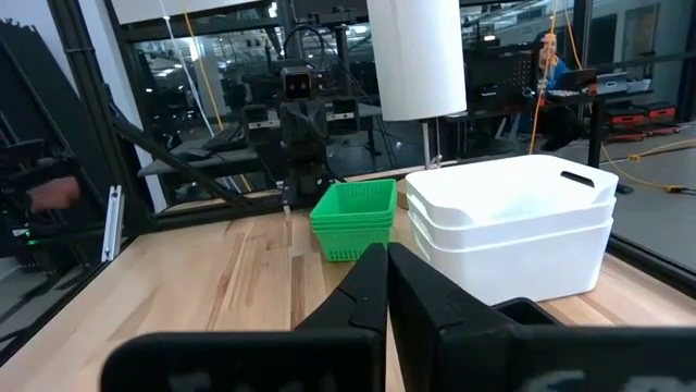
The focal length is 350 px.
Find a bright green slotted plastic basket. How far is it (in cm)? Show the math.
Position in the image: (351, 217)
Edge pixels: (313, 224), (393, 218)
Size in pixels = √((393 − 313)² + (224 − 218)²) = 80 px
True size ≈ 10.9 cm
Depth = focal length × true size ÷ size in pixels = 350 × 10.9 ÷ 80 = 47.7 cm
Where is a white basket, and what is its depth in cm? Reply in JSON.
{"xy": [539, 268], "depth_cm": 35.3}
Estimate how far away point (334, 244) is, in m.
0.494
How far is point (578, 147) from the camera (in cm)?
354.3
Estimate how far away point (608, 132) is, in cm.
375.2
